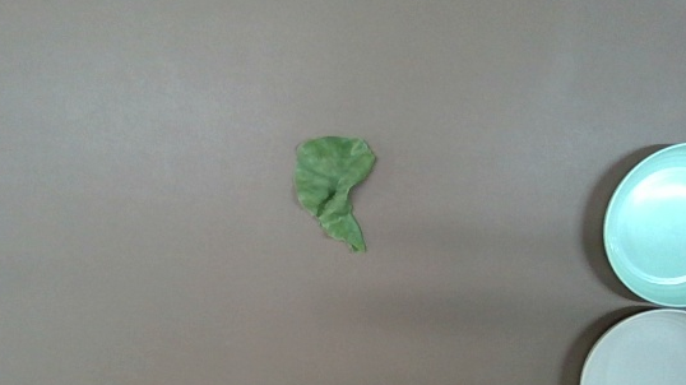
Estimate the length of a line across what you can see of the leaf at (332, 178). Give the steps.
True size ≈ 11.8 cm
Endpoints: (327, 234), (337, 137)
Size in the image = √((337 − 327)² + (234 − 137)²) = 98 px
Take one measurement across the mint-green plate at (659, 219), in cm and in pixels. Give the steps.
True size ≈ 18.5 cm
Endpoints: (659, 152), (659, 304)
Size in the image = 304 − 152 = 152 px
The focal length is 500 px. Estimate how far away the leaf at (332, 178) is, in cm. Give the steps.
Depth = focal length × true size ÷ size in the image = 500 × 11.8 ÷ 98 = 60.2 cm
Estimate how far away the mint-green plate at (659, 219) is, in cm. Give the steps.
Depth = focal length × true size ÷ size in the image = 500 × 18.5 ÷ 152 = 60.9 cm
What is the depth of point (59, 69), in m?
0.584
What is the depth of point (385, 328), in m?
0.630
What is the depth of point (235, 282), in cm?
62.1
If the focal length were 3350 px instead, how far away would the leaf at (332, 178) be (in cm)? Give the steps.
Depth = focal length × true size ÷ size in the image = 3350 × 11.8 ÷ 98 = 403.4 cm
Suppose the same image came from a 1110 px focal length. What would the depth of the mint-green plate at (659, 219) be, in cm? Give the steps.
Depth = focal length × true size ÷ size in the image = 1110 × 18.5 ÷ 152 = 135.1 cm
